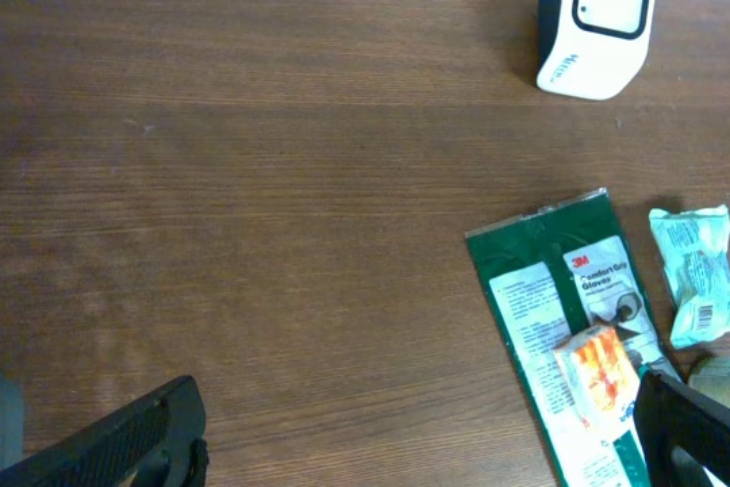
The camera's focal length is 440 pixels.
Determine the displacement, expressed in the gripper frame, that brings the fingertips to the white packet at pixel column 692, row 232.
0.238 m to the right, then 0.087 m down, then 0.279 m forward
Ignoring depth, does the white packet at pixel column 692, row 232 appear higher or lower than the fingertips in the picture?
Higher
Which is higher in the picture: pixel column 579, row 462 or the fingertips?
The fingertips
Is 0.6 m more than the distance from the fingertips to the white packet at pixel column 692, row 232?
Yes
